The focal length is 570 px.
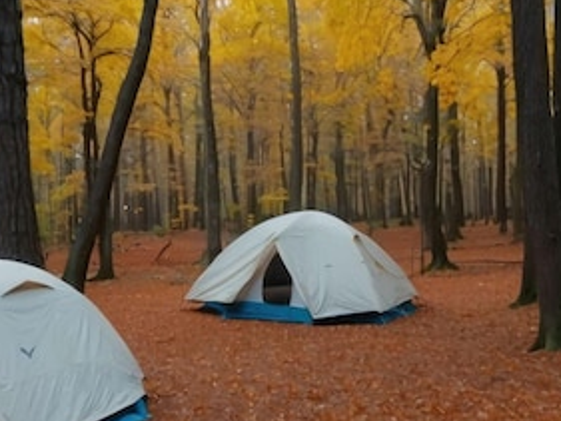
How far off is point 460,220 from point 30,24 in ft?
54.2

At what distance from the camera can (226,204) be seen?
1295 inches

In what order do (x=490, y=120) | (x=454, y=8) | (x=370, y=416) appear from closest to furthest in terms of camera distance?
(x=370, y=416), (x=454, y=8), (x=490, y=120)

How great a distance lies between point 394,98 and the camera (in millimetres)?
21581

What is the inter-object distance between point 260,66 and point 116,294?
41.0 ft

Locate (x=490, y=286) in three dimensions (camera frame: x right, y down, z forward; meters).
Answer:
(4.34, 1.57, 11.37)

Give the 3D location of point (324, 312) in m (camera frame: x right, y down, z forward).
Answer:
(0.70, 1.58, 8.75)

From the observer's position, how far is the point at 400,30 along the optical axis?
13213 mm

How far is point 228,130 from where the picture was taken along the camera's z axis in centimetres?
2831

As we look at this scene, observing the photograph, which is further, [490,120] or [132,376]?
[490,120]

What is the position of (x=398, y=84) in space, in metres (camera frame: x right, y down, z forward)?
(4.25, -4.43, 20.35)

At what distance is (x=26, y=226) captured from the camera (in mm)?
6105

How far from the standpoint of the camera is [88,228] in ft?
28.1

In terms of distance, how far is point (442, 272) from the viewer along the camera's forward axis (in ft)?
46.0

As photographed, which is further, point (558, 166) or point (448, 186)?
point (448, 186)

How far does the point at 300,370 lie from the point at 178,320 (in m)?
3.78

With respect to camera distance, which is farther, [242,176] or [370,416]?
[242,176]

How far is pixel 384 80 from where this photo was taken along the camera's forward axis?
594 inches

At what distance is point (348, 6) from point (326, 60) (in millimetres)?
9259

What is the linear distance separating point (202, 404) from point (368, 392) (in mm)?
1561

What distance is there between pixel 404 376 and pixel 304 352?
174 cm

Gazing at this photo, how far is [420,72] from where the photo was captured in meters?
19.4

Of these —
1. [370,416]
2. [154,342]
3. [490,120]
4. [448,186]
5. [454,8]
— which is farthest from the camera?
[490,120]
